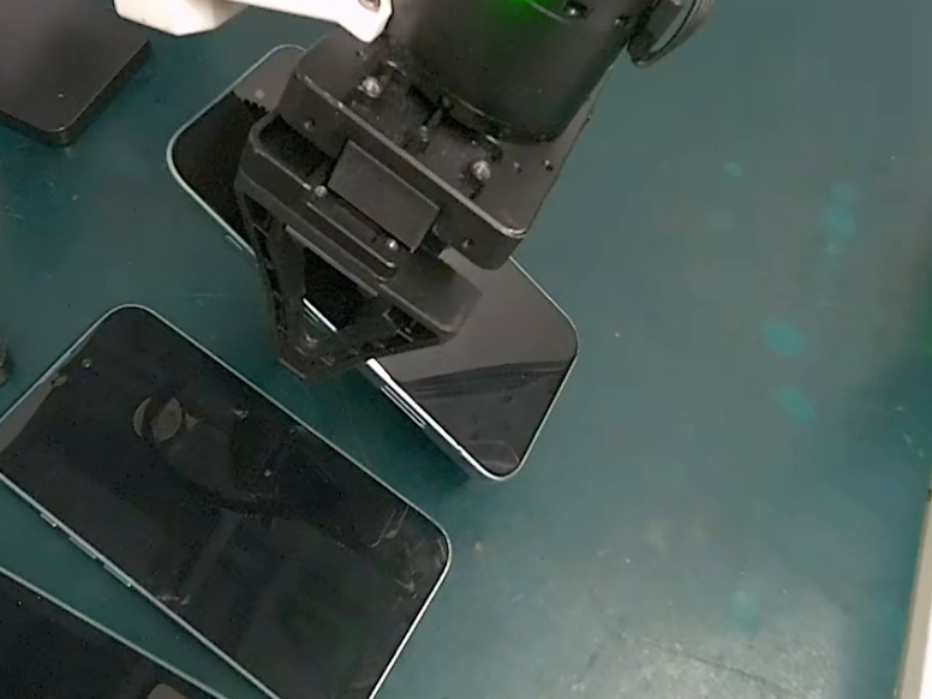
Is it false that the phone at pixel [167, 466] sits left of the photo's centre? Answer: No.
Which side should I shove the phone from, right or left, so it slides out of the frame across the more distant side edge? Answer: Left.
